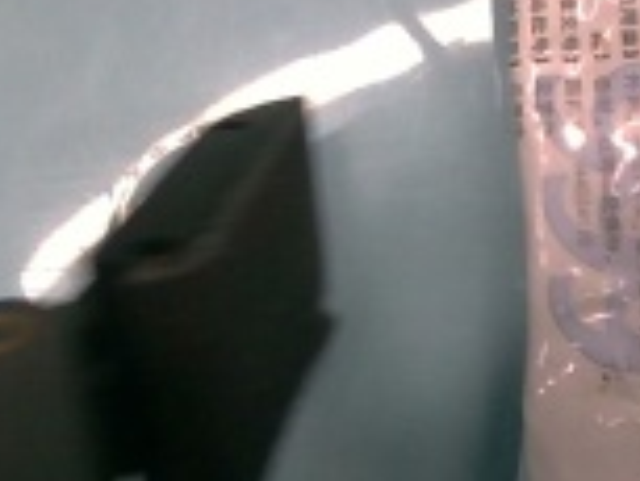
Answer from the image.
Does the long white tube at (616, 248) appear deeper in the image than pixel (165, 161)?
no

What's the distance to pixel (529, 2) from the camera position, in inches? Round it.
Depth: 4 inches.

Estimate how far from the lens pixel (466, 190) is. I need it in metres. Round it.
Close to 0.11 metres.

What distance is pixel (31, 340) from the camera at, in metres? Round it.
It's 0.07 metres away.

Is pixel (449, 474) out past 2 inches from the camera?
yes

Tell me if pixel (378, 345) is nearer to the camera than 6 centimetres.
no

